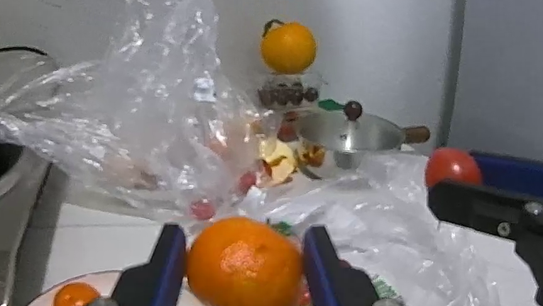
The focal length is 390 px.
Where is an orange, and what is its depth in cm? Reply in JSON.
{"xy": [245, 269], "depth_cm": 10.9}
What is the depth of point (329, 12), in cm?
77.4
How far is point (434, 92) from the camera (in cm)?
96.5
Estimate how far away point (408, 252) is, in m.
0.370
